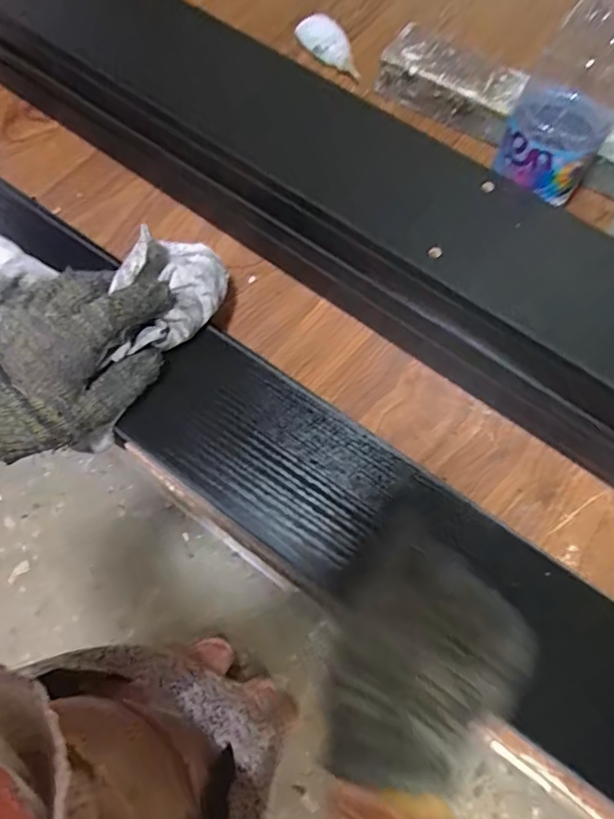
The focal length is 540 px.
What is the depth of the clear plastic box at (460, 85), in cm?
51.4
